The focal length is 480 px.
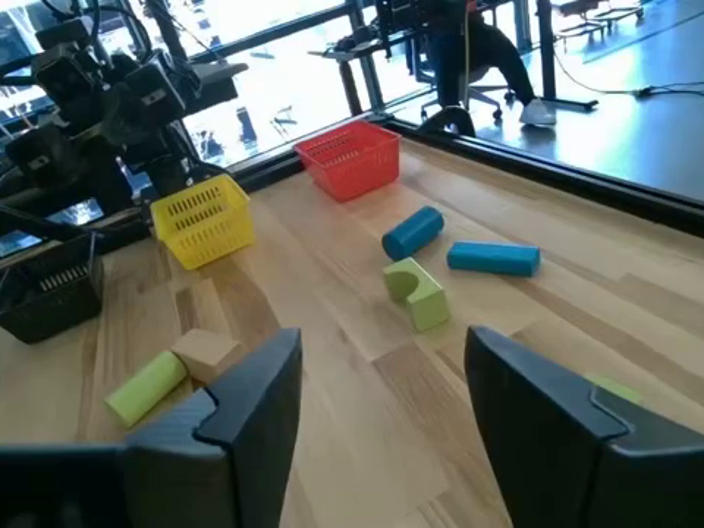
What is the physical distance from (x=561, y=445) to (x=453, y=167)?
0.590m

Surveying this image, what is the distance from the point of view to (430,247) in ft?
1.577

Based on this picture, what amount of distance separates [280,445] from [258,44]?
3.789 metres

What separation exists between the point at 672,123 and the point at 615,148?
37.6 centimetres

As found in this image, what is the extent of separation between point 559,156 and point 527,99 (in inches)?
31.54

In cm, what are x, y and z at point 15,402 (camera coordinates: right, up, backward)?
(-31.9, -13.1, -44.2)

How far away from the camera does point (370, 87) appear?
3547mm

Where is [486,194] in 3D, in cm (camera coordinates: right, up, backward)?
(15.3, 7.9, -54.4)

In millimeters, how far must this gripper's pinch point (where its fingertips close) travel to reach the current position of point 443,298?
267

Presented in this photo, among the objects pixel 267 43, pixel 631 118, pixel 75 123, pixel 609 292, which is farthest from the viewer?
pixel 267 43

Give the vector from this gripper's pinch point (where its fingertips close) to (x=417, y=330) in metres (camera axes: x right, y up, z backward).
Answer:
(0.043, -0.034, -0.269)

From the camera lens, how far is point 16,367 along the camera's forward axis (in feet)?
1.629

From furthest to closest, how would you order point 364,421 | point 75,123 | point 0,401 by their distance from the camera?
point 75,123 → point 0,401 → point 364,421

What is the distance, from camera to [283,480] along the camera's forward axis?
0.087m

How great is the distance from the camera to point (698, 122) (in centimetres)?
247.8

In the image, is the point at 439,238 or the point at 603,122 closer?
the point at 439,238

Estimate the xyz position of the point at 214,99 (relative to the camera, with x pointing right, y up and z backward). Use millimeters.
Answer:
(-314, 378, -1082)

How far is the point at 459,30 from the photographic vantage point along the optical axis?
252.8 cm

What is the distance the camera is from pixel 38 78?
489 mm

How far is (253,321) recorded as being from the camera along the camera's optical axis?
451 mm

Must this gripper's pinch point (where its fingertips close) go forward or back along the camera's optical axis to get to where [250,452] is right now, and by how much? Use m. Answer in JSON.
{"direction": "back", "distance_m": 0.043}

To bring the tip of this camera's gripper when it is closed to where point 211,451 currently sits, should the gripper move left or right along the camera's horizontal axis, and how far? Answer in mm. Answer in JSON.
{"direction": "left", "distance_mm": 26}

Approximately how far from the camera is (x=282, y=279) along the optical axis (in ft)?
1.660

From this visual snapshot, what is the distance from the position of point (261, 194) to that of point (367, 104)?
3.048 metres

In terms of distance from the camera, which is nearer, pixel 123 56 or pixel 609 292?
pixel 609 292

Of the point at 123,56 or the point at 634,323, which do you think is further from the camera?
the point at 123,56

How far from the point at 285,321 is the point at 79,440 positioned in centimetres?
19.0
